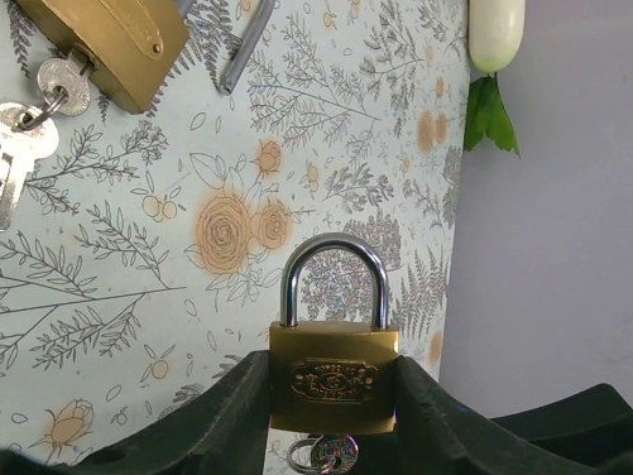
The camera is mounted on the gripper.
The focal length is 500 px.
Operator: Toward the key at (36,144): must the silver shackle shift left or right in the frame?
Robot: Left
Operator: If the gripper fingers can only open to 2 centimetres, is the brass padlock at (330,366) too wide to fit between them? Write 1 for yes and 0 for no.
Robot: 1
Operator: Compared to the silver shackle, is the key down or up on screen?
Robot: Up
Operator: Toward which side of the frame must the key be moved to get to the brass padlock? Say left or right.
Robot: Right
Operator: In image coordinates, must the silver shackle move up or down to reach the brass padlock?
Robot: Down
